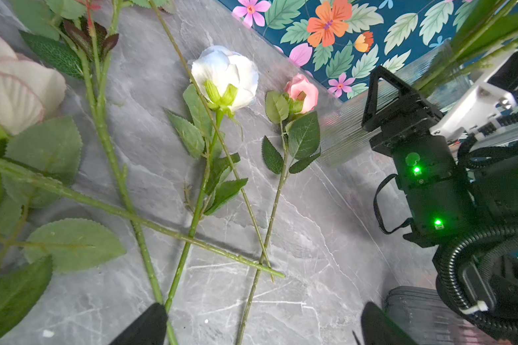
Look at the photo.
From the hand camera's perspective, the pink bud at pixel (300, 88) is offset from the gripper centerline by 6.4 centimetres up.
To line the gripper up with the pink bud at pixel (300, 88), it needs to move 5.0 centimetres to the right.
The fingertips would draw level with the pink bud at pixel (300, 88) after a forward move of 29.9 centimetres.
